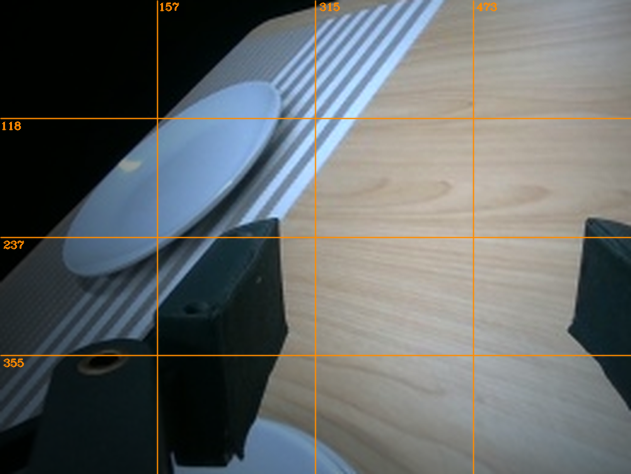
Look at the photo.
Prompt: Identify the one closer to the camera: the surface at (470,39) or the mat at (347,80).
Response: the surface at (470,39)

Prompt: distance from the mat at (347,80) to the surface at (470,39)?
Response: approximately 100 mm

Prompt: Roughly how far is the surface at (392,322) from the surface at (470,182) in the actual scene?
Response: approximately 77 mm

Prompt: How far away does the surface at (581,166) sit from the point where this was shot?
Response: approximately 202 mm

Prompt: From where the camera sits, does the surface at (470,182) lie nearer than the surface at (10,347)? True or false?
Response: true

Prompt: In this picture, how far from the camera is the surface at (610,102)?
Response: approximately 215 mm

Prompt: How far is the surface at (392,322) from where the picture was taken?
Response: approximately 211 mm

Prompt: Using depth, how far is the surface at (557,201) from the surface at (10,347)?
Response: approximately 413 mm

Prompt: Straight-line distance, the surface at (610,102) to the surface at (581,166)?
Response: approximately 39 mm

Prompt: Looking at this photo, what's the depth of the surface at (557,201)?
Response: approximately 199 mm

